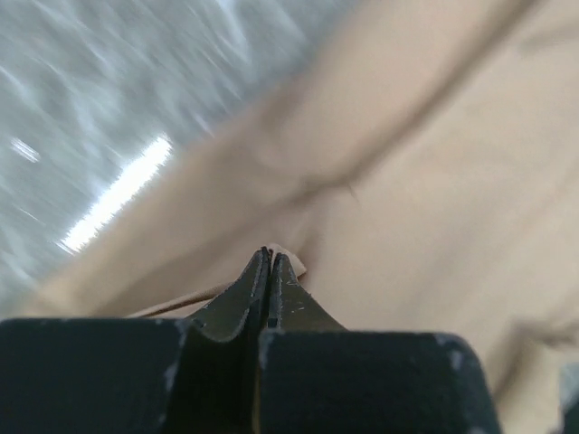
Query: How far back from the lens is the surface at <96, 152> (cm)? Leave out the unit.
Result: 18.1
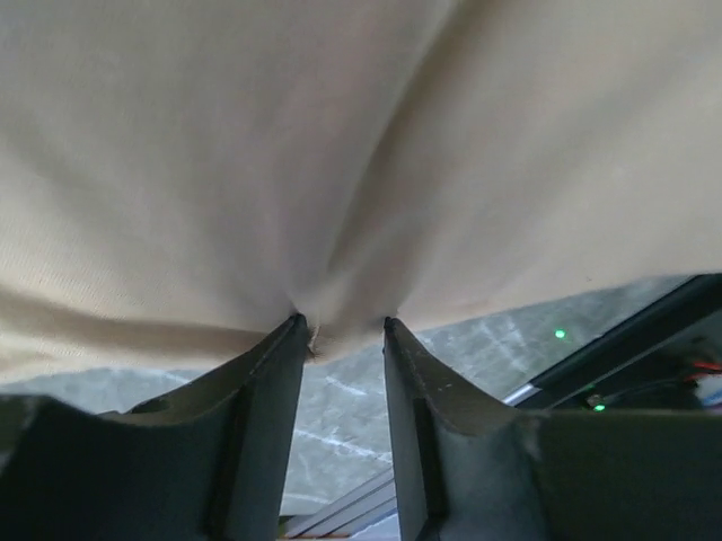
Query: How far back from the lens is the surface at <200, 41> (cm)? Leave out the unit.
Result: 8.1
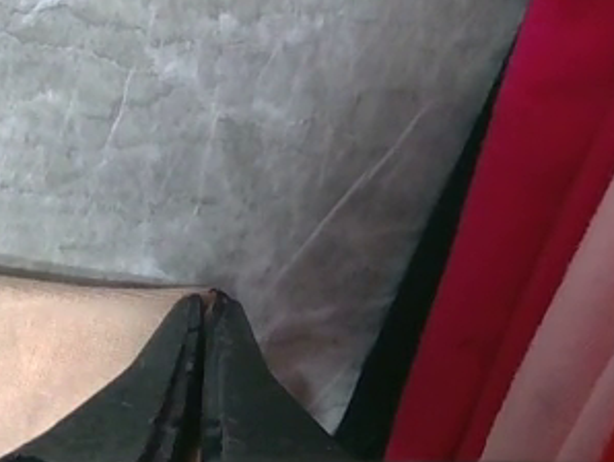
Query: How far back from the lens is the surface at <402, 25> (cm)? Leave out the unit.
Result: 13.2
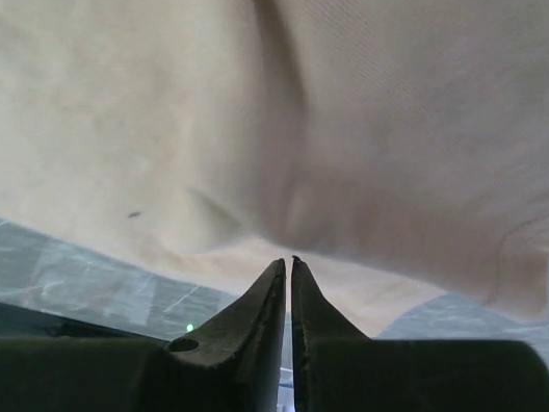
Query: How far back from the lens is the surface at <452, 50> (cm)? Leave out the unit.
Result: 7.8
